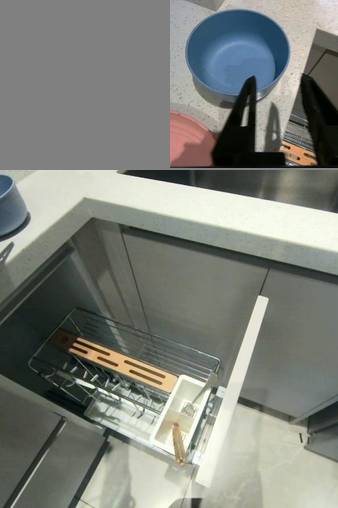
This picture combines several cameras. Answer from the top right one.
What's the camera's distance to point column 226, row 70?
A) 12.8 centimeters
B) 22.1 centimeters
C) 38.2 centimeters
B
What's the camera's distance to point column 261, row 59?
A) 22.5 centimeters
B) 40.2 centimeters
A
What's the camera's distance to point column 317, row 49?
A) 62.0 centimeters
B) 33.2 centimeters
B
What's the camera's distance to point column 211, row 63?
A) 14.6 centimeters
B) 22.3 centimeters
B
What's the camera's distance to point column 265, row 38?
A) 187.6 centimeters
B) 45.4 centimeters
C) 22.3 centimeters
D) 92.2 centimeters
C
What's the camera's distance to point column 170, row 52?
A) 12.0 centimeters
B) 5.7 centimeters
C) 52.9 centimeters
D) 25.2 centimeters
D
